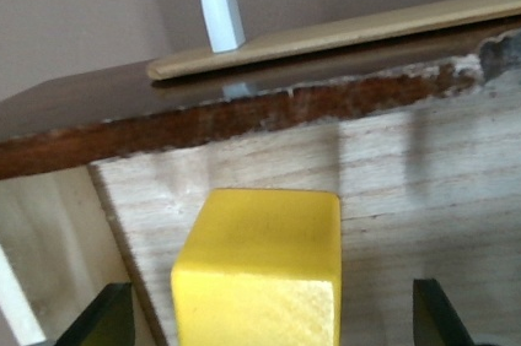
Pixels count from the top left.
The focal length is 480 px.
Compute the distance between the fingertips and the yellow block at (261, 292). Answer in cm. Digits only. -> 3.0
